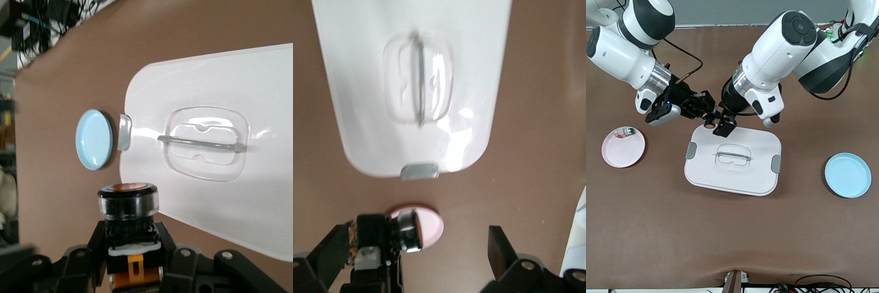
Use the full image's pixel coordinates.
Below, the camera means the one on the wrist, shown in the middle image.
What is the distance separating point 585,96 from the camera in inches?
22.16

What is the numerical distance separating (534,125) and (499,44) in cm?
31.5

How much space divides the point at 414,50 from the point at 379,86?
67 mm

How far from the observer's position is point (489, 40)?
315mm

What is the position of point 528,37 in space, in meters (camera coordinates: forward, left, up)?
(0.470, -0.175, 0.215)

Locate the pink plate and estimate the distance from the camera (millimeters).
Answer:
(428, 223), 692 millimeters

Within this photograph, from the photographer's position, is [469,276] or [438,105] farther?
[469,276]

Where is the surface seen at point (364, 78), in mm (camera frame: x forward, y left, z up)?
(313, 100, 91)

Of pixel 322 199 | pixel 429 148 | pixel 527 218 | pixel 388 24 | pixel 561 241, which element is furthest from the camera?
pixel 561 241

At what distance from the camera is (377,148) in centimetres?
37.2

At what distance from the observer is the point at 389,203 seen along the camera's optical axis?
63.6 centimetres

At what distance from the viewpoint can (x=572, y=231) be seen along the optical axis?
2.821 ft

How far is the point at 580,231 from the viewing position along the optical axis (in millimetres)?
868

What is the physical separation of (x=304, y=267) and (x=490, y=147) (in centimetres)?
52.8

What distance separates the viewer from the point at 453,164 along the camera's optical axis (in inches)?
16.17

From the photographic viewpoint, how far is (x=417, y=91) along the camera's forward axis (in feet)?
1.10

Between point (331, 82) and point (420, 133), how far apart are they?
145mm

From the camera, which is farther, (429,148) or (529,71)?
(529,71)
